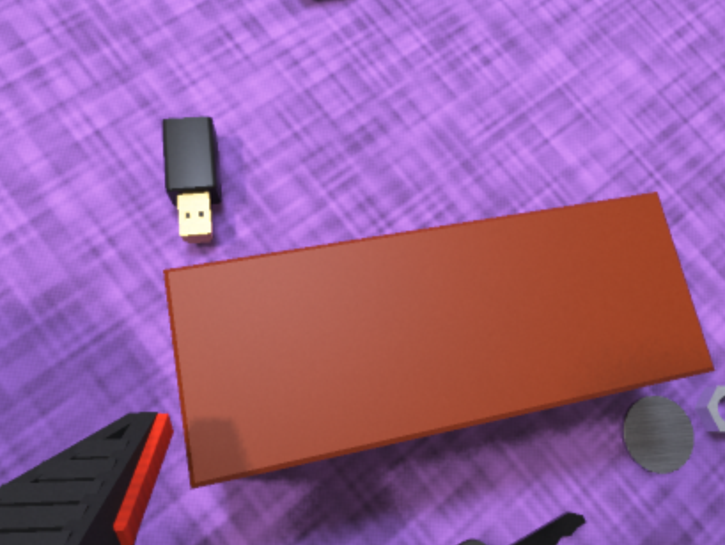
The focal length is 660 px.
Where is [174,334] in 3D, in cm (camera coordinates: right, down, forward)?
(-3.7, 1.2, 13.4)

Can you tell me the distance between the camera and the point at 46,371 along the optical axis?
0.179 meters

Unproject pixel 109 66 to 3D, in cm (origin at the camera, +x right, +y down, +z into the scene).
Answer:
(-7.5, -6.1, 20.3)

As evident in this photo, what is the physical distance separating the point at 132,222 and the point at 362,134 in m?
0.072

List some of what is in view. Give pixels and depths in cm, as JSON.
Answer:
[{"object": "coin", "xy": [658, 434], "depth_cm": 18.6}, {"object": "plug", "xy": [192, 174], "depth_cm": 18.2}, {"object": "block", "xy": [424, 332], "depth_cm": 13.8}]

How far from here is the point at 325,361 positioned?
0.442 ft

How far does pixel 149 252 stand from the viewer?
18.9 cm

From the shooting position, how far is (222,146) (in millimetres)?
199

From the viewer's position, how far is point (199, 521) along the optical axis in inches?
6.79

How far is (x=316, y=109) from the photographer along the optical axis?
20.5 centimetres

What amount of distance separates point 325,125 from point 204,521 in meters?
0.116

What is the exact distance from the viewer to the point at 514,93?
0.213 m

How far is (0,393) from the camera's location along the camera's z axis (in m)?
0.177
